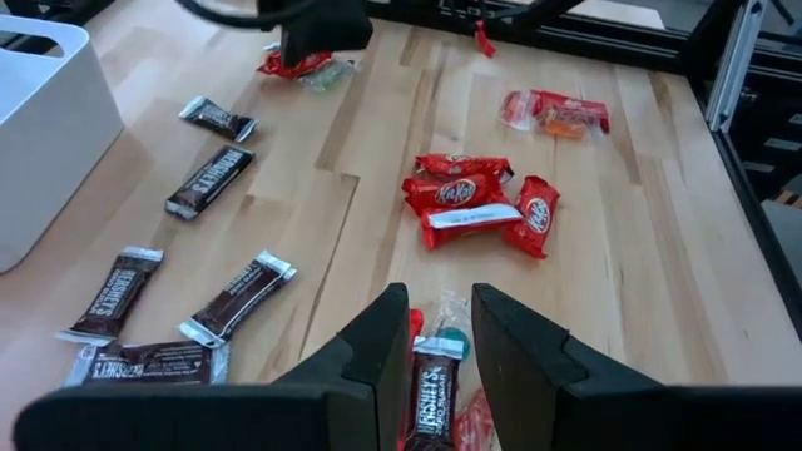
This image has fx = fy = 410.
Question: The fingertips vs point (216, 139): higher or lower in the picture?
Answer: Lower.

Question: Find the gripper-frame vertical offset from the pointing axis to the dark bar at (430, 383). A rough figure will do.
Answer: Down by 11 centimetres.

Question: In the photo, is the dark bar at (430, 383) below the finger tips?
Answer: Yes.

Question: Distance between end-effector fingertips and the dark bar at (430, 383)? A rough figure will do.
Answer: Approximately 15 centimetres.

